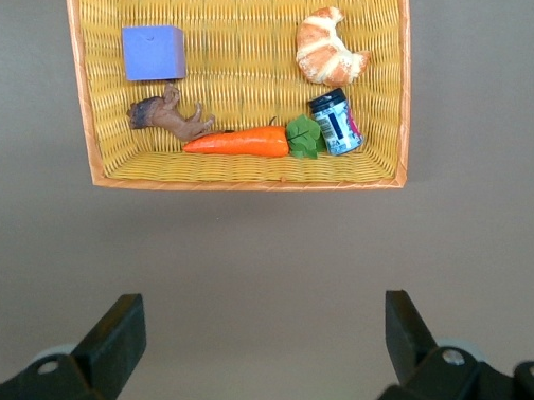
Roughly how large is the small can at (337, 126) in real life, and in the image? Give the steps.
Actual size ≈ 7.6 cm
Edge pixels: (324, 95), (348, 150)
Size in the image = √((348 − 324)² + (150 − 95)²) = 60 px
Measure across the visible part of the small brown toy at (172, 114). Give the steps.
Actual size ≈ 5.6 cm
Edge pixels: (168, 131), (179, 89)
Size in the image = √((179 − 168)² + (131 − 89)²) = 43 px
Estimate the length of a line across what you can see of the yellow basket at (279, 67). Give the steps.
Actual size ≈ 39.5 cm
Edge pixels: (75, 67), (409, 67)
Size in the image = 409 − 75 = 334 px
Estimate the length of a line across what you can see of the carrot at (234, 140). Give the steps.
Actual size ≈ 12.9 cm
Edge pixels: (191, 140), (286, 140)
Size in the image = 286 − 191 = 95 px
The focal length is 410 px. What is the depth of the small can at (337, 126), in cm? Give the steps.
Depth = focal length × actual size / size in the image = 410 × 7.6 / 60 = 51.9 cm
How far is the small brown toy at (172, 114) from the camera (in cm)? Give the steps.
Depth = focal length × actual size / size in the image = 410 × 5.6 / 43 = 53.4 cm
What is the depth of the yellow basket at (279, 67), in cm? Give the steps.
Depth = focal length × actual size / size in the image = 410 × 39.5 / 334 = 48.5 cm
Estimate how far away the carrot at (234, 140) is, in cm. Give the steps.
Depth = focal length × actual size / size in the image = 410 × 12.9 / 95 = 55.7 cm
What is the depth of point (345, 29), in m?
0.53
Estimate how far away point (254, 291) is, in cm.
59.9
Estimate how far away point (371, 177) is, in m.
0.52
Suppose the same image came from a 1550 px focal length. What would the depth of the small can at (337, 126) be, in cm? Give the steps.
Depth = focal length × actual size / size in the image = 1550 × 7.6 / 60 = 196.3 cm
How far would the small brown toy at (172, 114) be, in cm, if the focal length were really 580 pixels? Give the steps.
Depth = focal length × actual size / size in the image = 580 × 5.6 / 43 = 75.5 cm
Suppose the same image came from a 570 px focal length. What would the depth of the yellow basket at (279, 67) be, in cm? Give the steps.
Depth = focal length × actual size / size in the image = 570 × 39.5 / 334 = 67.4 cm
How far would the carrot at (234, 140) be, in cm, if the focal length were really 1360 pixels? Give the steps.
Depth = focal length × actual size / size in the image = 1360 × 12.9 / 95 = 184.7 cm
